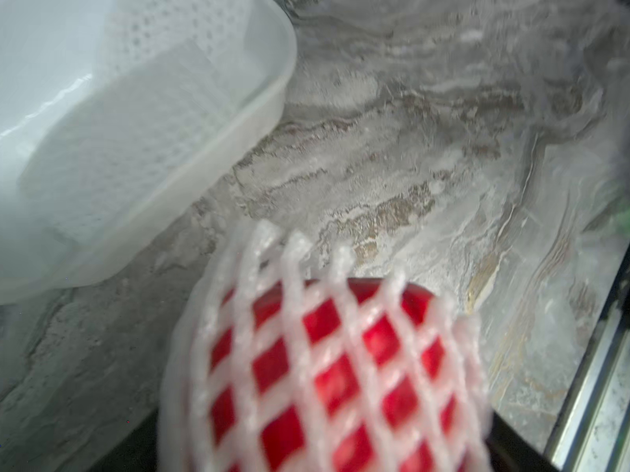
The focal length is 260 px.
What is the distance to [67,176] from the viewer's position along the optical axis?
0.689ft

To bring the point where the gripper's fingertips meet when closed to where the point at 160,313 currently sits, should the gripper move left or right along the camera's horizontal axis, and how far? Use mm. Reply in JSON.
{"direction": "left", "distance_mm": 116}

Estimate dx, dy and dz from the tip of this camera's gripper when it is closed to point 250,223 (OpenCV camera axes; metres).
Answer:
(-0.056, -0.056, 0.122)

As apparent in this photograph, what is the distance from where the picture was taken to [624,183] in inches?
10.28

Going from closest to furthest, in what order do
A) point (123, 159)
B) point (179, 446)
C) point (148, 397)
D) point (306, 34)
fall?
point (179, 446) < point (148, 397) < point (123, 159) < point (306, 34)

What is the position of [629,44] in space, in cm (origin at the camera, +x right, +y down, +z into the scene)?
(39.6, -22.5, 30.5)

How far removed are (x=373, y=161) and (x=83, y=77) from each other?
0.245 m

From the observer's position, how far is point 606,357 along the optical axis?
0.726ft

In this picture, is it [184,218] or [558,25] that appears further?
[558,25]

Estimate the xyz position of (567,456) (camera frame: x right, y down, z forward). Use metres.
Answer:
(0.195, 0.159, 0.203)

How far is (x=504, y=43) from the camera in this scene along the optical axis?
11.27 inches

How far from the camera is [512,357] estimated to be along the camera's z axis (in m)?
0.216

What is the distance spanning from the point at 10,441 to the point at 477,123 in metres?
0.432

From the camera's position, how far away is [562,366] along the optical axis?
0.715ft

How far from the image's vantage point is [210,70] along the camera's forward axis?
9.39 inches

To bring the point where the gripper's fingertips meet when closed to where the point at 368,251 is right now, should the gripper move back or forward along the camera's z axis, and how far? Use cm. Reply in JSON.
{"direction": "forward", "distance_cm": 12.6}

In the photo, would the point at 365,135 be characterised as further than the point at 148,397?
Yes

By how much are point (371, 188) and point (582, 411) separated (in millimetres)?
240

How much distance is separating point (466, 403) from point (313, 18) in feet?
1.069

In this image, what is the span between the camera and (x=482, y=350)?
0.215 meters

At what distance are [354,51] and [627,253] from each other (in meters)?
0.327

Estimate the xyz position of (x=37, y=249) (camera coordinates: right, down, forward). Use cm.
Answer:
(-20.0, 0.9, 20.1)

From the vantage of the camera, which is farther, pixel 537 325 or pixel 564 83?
pixel 564 83

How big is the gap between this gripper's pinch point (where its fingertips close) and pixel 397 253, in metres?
0.148

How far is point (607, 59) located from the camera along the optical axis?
0.296 metres

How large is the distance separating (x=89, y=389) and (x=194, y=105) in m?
0.213

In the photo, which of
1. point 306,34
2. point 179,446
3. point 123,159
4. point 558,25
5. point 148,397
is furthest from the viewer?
point 558,25
